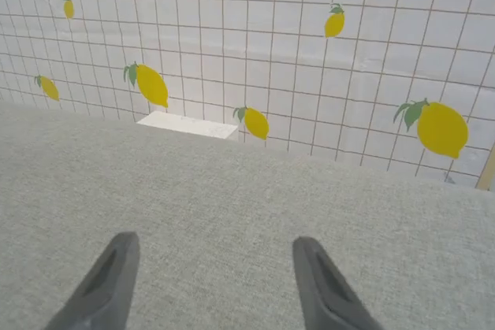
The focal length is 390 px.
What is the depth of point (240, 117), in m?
0.780
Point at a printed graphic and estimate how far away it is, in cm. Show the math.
Position in the image: (442, 130)
Opposite edges: (399, 107), (465, 142)
Span in pixels = √((465 − 399)² + (142 − 107)²) = 75 px
Actual span ≈ 11.4 cm
Depth = focal length × actual span / span in pixels = 390 × 11.4 / 75 = 59.3 cm
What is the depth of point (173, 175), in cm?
22.6
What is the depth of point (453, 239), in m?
0.172
